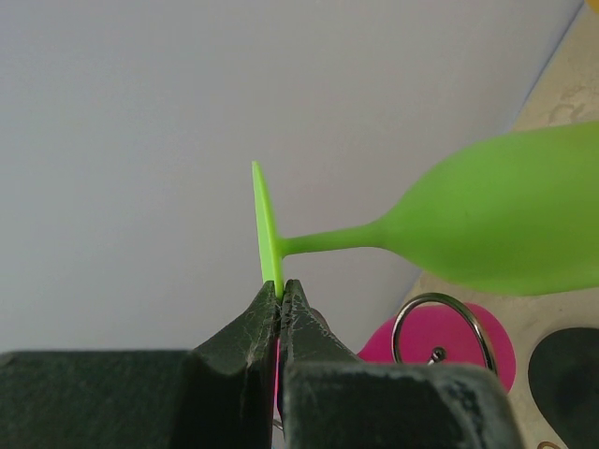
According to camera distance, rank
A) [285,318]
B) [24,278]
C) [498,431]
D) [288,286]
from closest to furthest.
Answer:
[498,431] < [285,318] < [288,286] < [24,278]

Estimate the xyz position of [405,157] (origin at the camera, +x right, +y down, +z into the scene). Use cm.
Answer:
(13.4, -9.3, 48.1)

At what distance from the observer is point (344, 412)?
30 mm

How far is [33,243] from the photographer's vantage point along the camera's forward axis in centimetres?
38.8

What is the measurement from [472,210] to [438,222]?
0.013m

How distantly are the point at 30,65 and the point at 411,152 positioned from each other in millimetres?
416

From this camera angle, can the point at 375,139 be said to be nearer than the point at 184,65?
No

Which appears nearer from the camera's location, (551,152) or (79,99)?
(551,152)

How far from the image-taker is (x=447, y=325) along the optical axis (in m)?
0.269

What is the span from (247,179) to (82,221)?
184 mm

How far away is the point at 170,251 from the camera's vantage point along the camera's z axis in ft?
1.454

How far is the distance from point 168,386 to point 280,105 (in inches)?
15.40

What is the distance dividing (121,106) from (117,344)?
0.319 metres

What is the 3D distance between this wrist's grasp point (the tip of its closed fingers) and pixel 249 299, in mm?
390

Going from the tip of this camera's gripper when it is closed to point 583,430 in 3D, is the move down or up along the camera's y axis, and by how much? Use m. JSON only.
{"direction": "down", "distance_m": 0.177}

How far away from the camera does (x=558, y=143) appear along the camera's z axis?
137 millimetres

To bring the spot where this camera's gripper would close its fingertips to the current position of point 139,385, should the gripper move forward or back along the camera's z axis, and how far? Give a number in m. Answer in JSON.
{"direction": "back", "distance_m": 0.117}

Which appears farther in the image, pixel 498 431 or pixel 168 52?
pixel 168 52

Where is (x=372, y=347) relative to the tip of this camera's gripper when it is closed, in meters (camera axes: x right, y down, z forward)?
(0.057, 0.061, 0.112)

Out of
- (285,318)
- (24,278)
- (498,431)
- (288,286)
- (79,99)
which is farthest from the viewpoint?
(24,278)

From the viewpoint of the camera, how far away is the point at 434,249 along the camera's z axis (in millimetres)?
144

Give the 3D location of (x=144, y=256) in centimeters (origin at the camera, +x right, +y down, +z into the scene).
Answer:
(-19.2, 3.5, 43.6)

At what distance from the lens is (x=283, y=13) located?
13.71 inches

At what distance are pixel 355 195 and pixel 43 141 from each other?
35.1 centimetres

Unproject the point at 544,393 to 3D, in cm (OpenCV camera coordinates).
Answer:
(26.2, 18.1, 39.3)

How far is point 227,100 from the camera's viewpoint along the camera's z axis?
37.4cm

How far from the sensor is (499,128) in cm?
49.7
